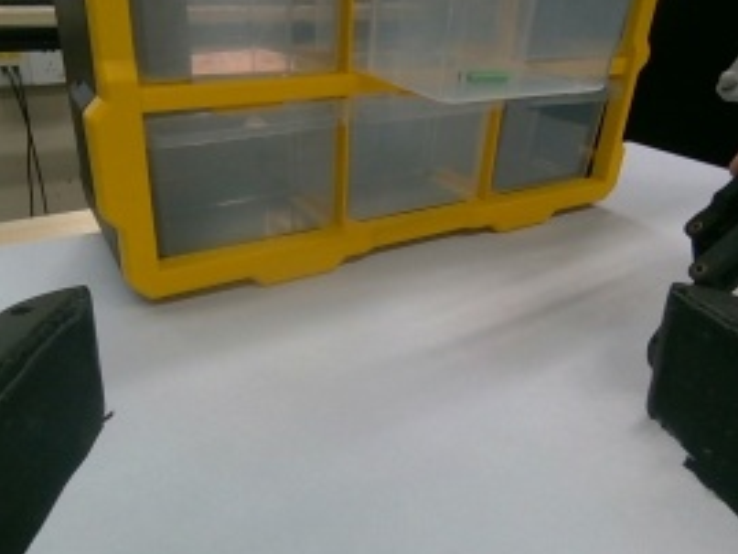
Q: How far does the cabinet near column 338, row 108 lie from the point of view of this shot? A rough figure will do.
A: roughly 0.34 meters
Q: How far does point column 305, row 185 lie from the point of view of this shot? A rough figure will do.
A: roughly 0.36 meters
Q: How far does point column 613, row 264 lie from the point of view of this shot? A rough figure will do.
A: roughly 0.42 meters
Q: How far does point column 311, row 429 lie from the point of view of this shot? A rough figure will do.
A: roughly 0.25 meters
